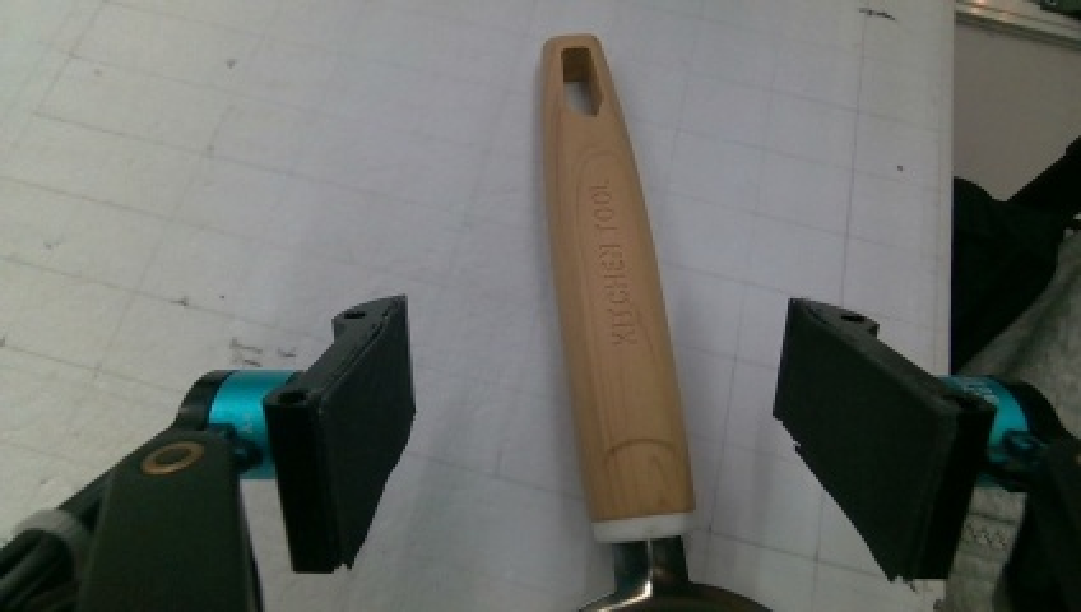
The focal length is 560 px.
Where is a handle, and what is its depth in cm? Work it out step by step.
Position in the image: (618, 342)
Endpoints: (558, 295), (659, 280)
Size in the image = √((659 − 558)² + (295 − 280)²) = 102 px
Physical size ≈ 2.2 cm
Depth = focal length × physical size ÷ size in the image = 560 × 2.2 ÷ 102 = 12.1 cm
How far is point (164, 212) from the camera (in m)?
0.138
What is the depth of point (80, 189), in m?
0.140
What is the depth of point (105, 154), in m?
0.143
